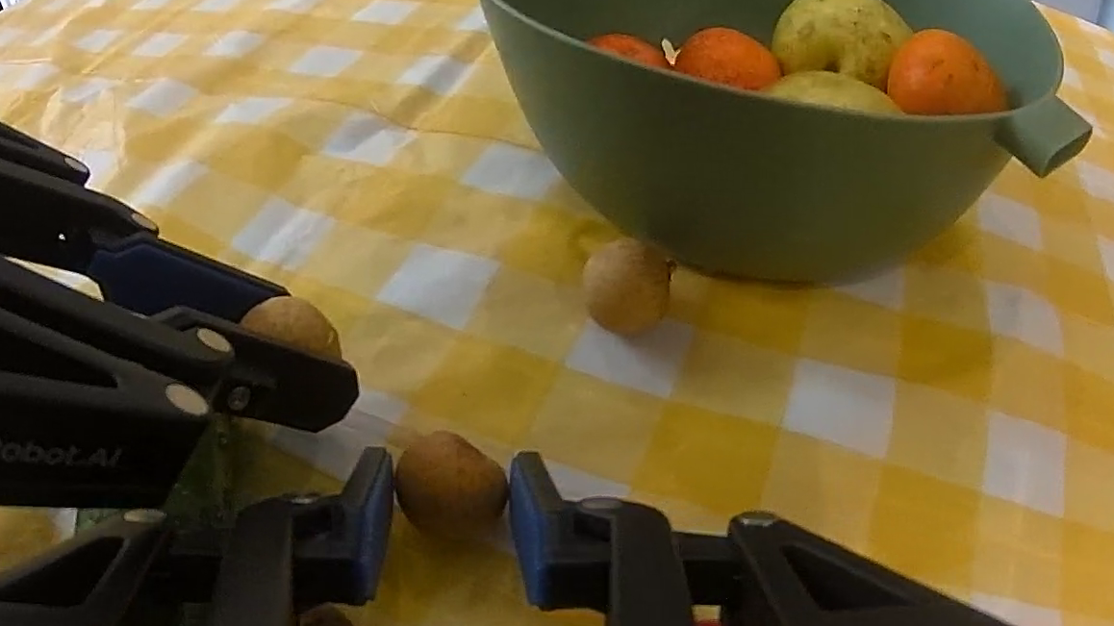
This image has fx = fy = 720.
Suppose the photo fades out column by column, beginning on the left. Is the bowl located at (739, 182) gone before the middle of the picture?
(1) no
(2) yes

1

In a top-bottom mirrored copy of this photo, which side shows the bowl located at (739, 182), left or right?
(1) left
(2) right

2

